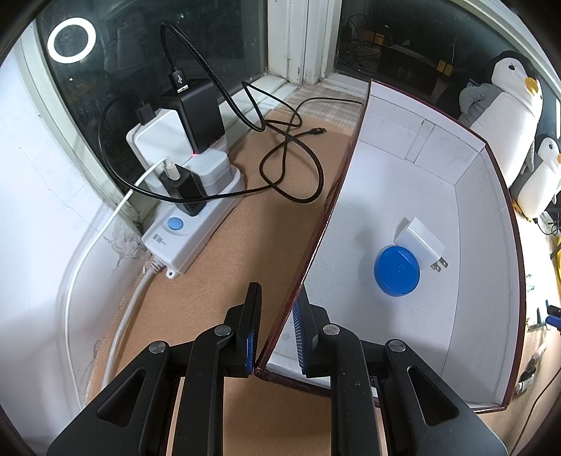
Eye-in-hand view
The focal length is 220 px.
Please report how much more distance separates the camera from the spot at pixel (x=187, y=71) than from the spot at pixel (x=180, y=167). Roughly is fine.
30 mm.
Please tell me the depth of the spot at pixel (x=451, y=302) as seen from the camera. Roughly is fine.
174 mm.
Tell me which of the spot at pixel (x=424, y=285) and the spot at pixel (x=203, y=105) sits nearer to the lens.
The spot at pixel (x=203, y=105).
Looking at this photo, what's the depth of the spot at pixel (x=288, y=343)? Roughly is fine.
166 mm.
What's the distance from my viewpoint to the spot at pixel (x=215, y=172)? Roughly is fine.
186 mm.
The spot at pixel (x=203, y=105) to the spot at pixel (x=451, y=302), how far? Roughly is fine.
323 mm.
